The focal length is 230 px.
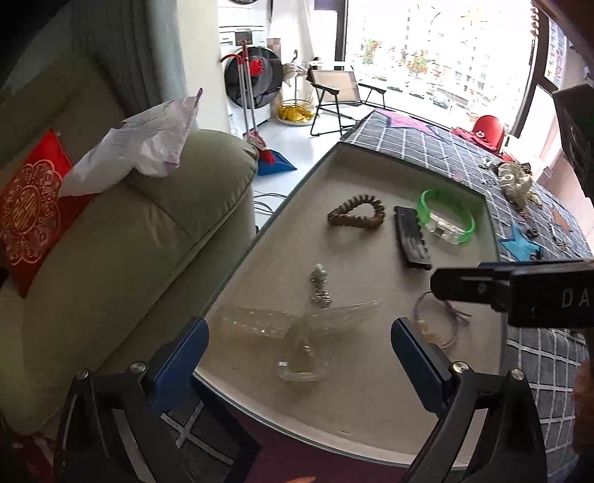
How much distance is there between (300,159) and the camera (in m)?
1.338

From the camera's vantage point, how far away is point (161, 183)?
1.191 ft

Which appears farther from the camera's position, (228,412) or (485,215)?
(485,215)

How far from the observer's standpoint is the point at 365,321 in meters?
0.159

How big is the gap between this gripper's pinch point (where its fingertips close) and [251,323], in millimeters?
42

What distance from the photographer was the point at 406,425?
11.1 cm

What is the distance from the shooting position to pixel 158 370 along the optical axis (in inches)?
2.47

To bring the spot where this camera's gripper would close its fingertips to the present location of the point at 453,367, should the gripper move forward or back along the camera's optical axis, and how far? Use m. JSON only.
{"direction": "back", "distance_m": 0.066}

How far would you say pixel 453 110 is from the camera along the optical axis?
1.380 meters

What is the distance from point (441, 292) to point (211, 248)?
16.34 inches

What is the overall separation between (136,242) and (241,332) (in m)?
0.310

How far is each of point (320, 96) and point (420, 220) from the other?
138.5cm

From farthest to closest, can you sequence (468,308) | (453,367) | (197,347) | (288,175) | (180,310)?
(288,175), (180,310), (468,308), (197,347), (453,367)

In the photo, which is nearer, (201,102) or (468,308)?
(468,308)

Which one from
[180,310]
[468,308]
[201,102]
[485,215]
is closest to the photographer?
[468,308]

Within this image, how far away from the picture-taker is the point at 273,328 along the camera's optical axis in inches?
6.06

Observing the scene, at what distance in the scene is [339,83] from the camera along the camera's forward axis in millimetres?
1277

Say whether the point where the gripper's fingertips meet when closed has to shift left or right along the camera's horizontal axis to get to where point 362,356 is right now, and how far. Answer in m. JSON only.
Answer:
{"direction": "right", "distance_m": 0.044}

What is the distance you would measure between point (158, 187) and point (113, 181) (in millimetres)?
163

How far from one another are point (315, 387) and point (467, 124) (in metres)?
2.305

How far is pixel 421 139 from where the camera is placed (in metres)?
0.389

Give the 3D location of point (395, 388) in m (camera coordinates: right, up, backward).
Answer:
(0.066, -0.091, -0.128)

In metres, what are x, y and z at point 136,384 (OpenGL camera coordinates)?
(-0.055, -0.044, -0.053)

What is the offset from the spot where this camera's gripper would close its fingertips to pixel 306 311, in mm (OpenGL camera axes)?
(5, -6, -33)

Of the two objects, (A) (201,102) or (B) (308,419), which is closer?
(B) (308,419)

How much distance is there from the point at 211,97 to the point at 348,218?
961 millimetres

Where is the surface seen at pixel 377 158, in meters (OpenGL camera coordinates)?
(0.098, 0.120, -0.258)
